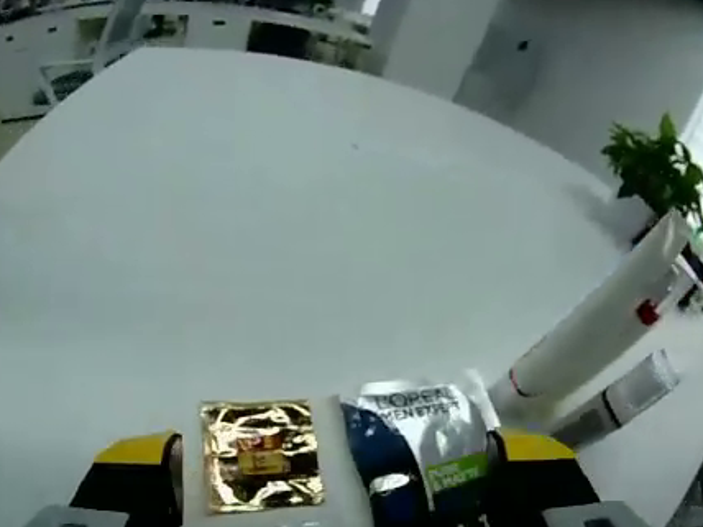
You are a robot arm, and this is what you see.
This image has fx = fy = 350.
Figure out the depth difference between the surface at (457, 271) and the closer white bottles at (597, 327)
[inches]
7.0
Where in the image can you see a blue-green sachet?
(429, 516)
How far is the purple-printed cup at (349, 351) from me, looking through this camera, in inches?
not found
